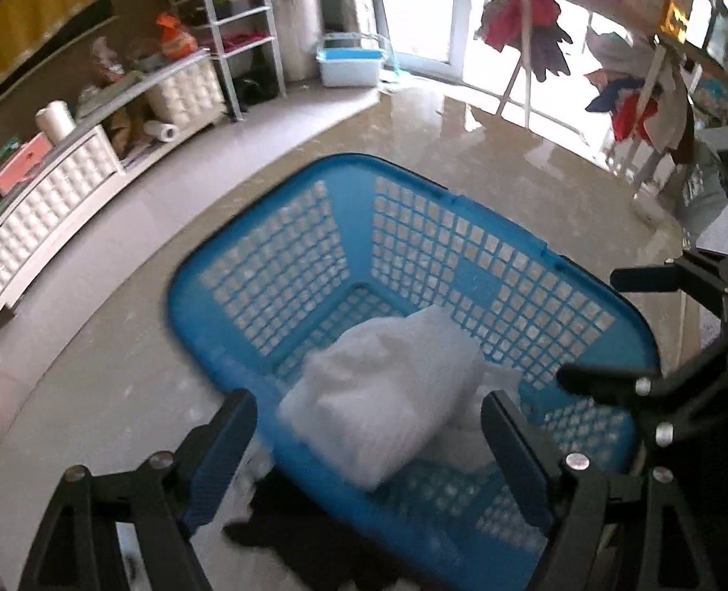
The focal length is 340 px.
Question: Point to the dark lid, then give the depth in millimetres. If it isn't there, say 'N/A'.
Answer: N/A

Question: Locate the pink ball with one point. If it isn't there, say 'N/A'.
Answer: N/A

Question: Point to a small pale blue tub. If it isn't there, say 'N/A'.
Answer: column 348, row 61

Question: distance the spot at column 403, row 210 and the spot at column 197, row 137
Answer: around 1536 mm

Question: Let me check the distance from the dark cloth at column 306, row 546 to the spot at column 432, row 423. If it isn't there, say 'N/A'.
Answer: around 116 mm

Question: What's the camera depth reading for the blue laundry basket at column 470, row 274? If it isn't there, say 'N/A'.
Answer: around 238 mm

